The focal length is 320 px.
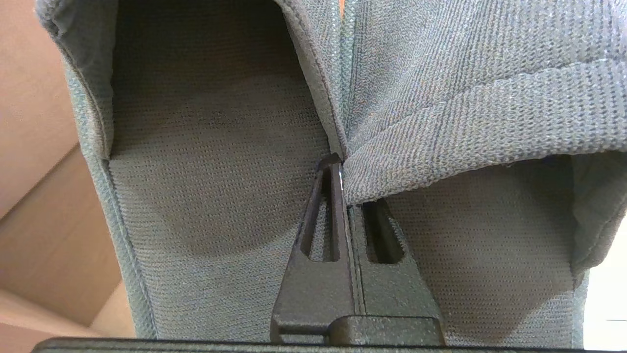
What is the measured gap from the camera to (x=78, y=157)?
84.2 centimetres

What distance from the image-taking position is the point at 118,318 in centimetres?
66.1
